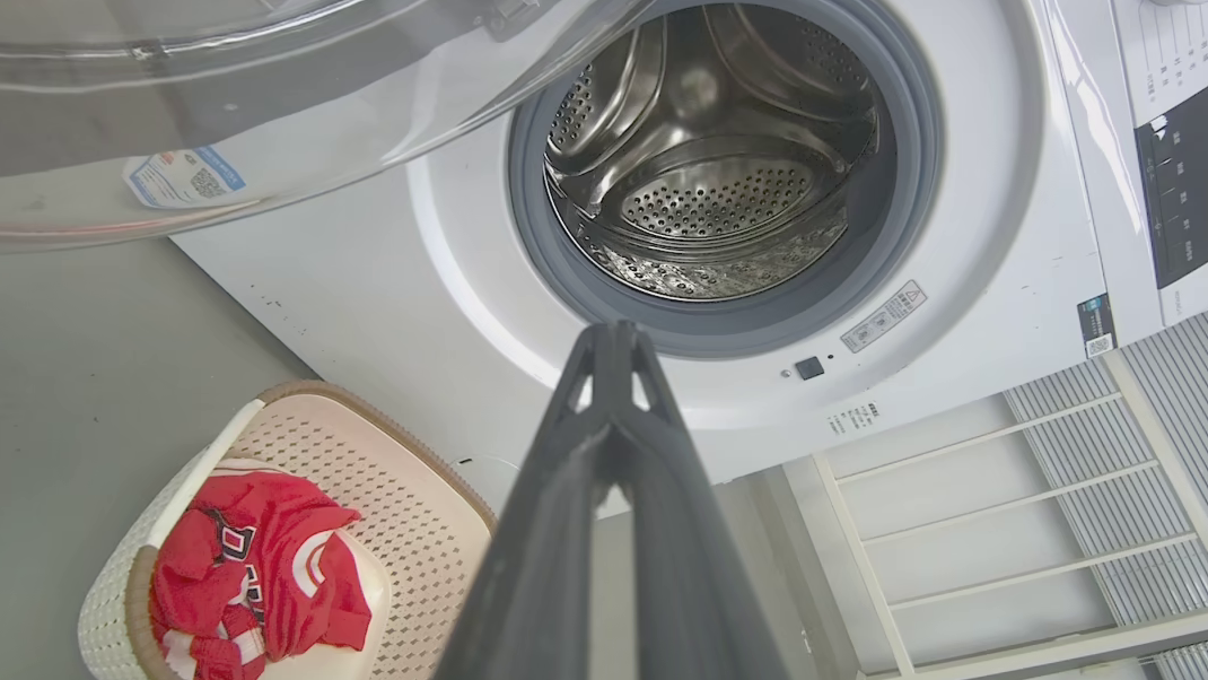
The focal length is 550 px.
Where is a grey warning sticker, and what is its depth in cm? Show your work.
Location: (909, 298)
Edge pixels: (848, 347), (920, 289)
Size in pixels = √((920 - 848)² + (347 - 289)²) = 92 px
Actual size ≈ 8.2 cm
Distance = focal length × actual size / size in pixels = 550 × 8.2 / 92 = 49.0 cm
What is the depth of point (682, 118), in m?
0.81
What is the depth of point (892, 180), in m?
0.45
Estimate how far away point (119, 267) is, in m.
0.50
